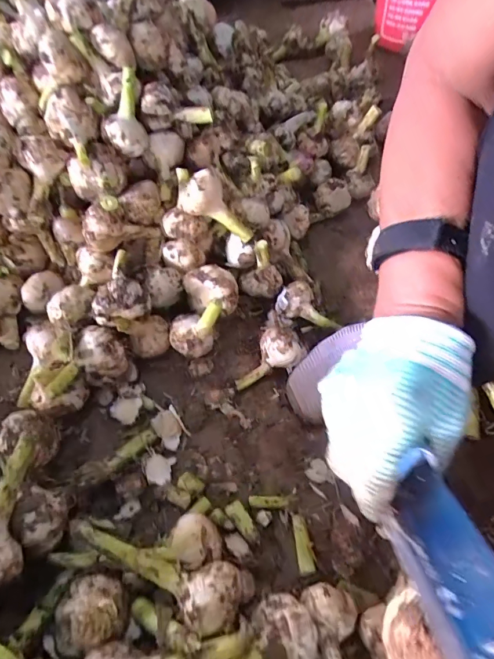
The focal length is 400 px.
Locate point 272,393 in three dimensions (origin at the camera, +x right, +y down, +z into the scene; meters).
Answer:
(0.028, 0.072, 0.452)

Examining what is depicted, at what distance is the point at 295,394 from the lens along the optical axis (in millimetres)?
423

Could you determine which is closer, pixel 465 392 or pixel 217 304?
pixel 465 392

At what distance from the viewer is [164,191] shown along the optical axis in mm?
465

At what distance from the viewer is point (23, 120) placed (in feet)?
1.58

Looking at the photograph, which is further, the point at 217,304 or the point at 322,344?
the point at 322,344

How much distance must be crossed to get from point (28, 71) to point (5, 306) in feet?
0.90

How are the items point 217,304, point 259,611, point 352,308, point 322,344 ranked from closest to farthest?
point 259,611 < point 217,304 < point 322,344 < point 352,308

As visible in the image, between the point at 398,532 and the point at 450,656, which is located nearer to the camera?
the point at 450,656

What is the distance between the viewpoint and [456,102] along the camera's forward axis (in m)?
0.25

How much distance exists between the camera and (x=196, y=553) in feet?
1.04

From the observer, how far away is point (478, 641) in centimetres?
15.2

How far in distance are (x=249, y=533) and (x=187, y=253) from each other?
0.982 ft

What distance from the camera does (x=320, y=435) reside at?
42.5cm

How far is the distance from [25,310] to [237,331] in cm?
24.9

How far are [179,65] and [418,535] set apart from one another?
58.4 cm

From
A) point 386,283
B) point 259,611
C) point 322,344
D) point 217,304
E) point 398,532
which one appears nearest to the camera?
point 398,532

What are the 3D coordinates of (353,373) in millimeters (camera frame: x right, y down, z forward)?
(63, 26, 237)

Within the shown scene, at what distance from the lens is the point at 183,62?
1.755ft

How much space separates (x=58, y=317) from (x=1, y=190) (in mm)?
139

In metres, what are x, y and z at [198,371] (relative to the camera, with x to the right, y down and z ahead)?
(-0.054, 0.047, 0.449)

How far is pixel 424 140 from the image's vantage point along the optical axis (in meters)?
0.27

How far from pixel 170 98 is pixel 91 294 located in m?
0.25
